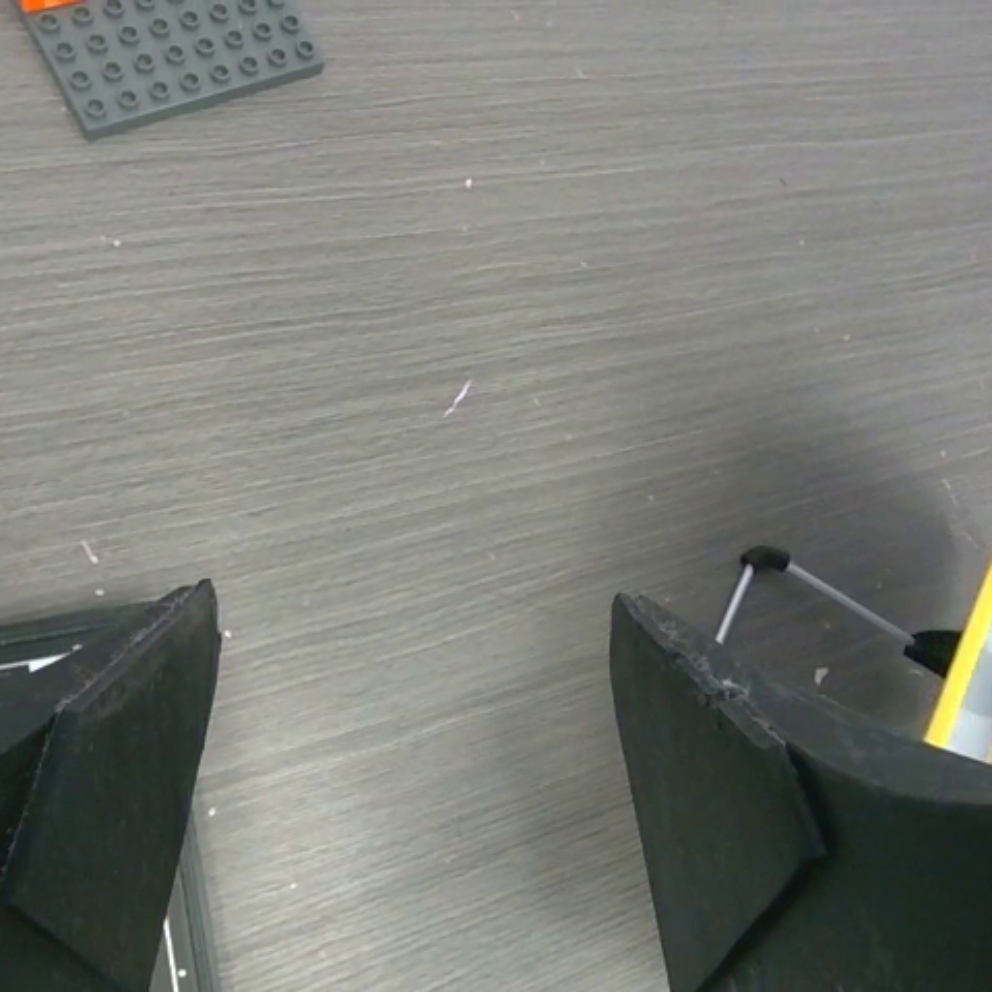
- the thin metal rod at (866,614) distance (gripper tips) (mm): 422
